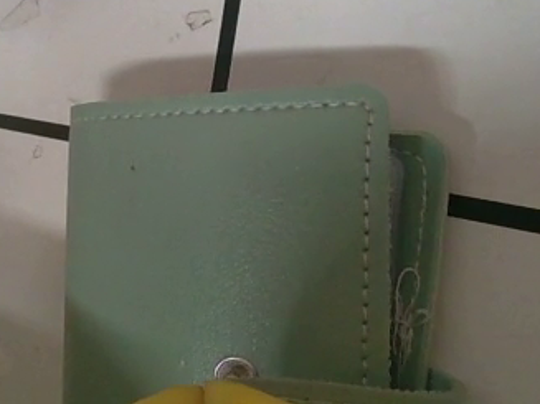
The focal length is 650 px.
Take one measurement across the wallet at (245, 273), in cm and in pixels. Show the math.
Real span ~ 7.3 cm
Edge pixels: (66, 269), (436, 279)
Apparent span = sqrt((436 - 66)**2 + (279 - 269)**2) = 370 px
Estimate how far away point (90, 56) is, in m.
0.16
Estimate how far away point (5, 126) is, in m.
0.18
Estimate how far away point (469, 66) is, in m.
0.11
